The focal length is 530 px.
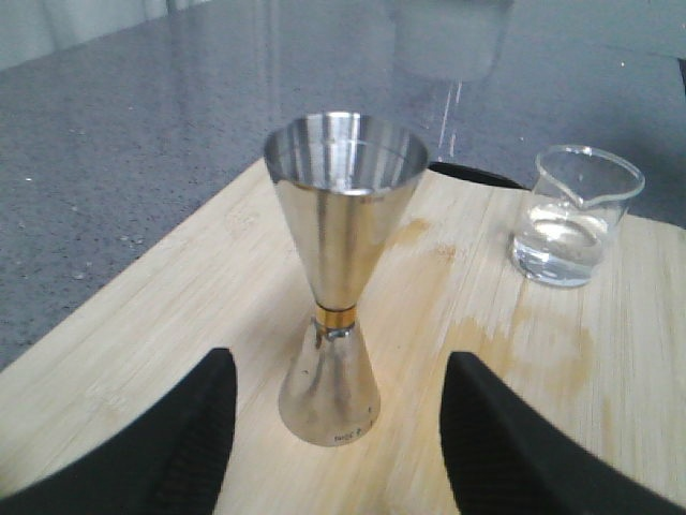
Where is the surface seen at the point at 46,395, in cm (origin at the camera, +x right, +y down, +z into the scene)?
(-11.6, 6.2, 20.8)

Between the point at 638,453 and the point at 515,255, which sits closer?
the point at 638,453

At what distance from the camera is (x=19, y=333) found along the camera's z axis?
255 millimetres

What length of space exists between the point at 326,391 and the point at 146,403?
73 mm

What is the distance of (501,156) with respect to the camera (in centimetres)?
43.4

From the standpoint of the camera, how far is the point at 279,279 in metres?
0.27

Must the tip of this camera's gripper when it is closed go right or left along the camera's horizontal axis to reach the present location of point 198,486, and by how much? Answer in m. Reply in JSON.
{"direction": "left", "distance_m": 0.023}

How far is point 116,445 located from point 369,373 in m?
0.14

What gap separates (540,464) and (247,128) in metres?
0.41

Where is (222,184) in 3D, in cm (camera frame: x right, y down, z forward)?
(-8.6, -3.7, 37.4)

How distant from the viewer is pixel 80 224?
32.7cm

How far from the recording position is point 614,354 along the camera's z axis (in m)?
0.24

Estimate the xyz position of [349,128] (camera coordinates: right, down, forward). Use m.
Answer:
(0.002, -0.033, 0.161)

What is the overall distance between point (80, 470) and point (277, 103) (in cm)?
45.3

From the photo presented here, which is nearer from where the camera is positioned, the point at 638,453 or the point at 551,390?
the point at 638,453

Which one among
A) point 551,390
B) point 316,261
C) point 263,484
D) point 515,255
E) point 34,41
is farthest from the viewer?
point 34,41

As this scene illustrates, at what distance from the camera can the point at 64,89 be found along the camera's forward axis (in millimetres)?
487

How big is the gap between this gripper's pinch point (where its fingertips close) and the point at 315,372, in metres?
0.08

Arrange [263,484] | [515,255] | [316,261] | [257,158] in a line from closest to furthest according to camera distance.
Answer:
[316,261] < [263,484] < [515,255] < [257,158]

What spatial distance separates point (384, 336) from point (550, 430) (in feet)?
0.53

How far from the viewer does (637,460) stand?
0.20 metres

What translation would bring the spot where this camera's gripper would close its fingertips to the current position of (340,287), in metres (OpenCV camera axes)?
(-0.001, -0.017, 0.046)

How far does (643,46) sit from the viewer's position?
0.70 metres

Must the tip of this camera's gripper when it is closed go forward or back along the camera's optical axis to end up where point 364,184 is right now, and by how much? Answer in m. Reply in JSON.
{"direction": "forward", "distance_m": 0.045}

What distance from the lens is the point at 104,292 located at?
255mm

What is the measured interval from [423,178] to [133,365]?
221 millimetres

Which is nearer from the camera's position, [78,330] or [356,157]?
[356,157]
